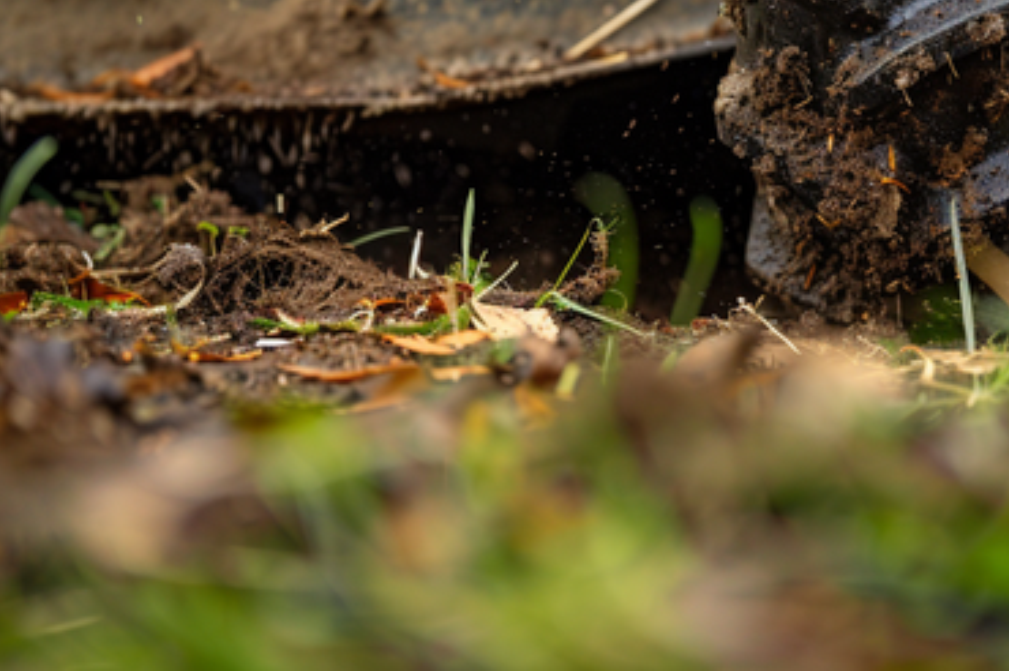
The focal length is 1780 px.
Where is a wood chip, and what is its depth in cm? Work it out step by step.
Pixel: (344, 375)
Edge pixels: (282, 372), (415, 366)
Apparent size = sqrt((415 - 282)**2 + (372 - 366)**2) = 133 px
Real size ~ 5.0 cm
Depth = focal length * real size / apparent size = 1780 * 5.0 / 133 = 66.9 cm
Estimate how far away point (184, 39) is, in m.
0.996
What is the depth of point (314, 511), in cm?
52.9
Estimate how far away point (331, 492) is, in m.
0.540
